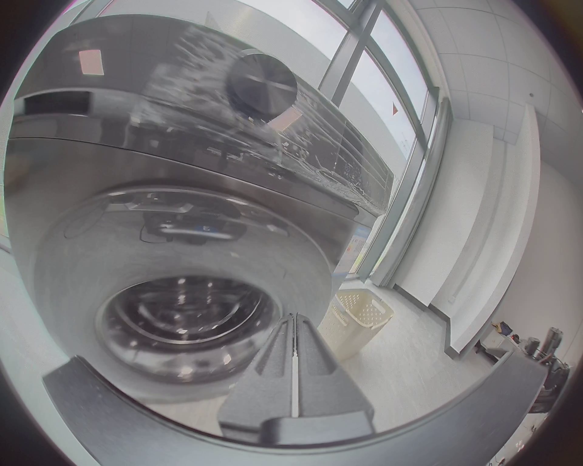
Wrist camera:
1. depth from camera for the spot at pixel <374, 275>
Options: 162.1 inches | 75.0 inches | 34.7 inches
75.0 inches
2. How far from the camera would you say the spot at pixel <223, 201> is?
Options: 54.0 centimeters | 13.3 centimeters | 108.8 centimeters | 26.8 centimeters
13.3 centimeters
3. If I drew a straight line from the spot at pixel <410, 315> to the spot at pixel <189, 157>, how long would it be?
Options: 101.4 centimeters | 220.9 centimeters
220.9 centimeters
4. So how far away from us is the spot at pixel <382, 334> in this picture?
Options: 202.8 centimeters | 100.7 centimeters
100.7 centimeters
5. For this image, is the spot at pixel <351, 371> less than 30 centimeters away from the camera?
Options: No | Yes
No
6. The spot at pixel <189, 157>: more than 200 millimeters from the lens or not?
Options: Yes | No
No
